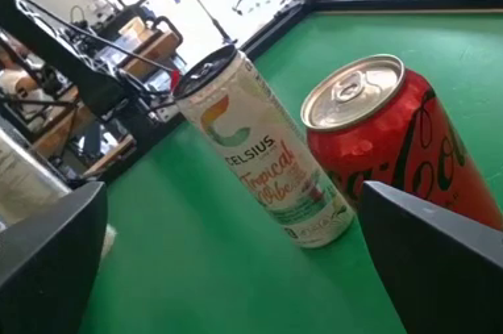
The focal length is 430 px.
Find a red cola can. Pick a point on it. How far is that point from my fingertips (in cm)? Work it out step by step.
Where the fingertips would meet: pixel (246, 208), depth ≈ 10.9 cm
Red cola can: pixel (385, 140), depth ≈ 18.8 cm
Forward = object depth - fingertip depth = 18.8 - 10.9 = 7.9 cm
Right of the fingertips ≈ 6.9 cm
Down from the fingertips ≈ -1.7 cm
Distance = √(forward² + right² + down²) = √(7.9² + 6.9² + (-1.7)²) = 10.6 cm
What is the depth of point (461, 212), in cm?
19.9
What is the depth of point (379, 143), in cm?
18.9
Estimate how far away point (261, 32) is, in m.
0.80
